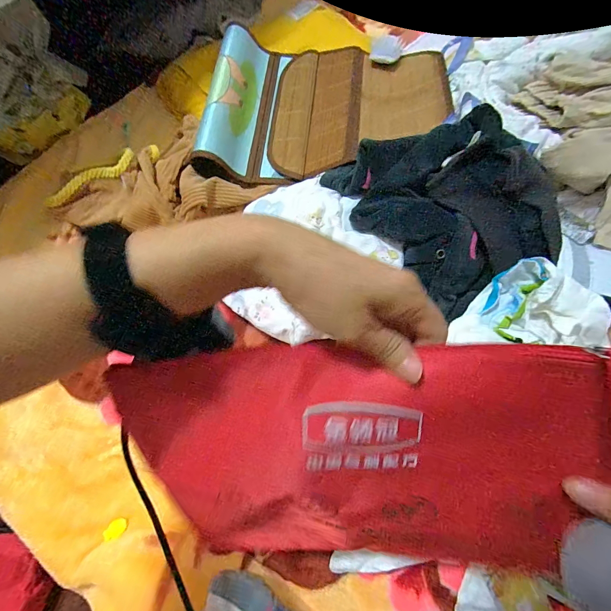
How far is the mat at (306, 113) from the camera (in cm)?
59.1
